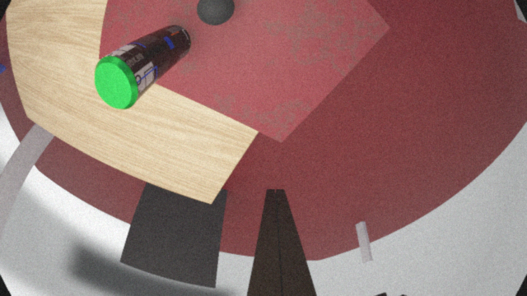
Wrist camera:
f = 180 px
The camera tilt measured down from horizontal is 44 degrees.
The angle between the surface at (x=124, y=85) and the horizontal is 0 degrees.
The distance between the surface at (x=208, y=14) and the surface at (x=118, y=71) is 10.8 centimeters.
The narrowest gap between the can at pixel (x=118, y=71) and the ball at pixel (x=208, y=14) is 3.2 centimeters.
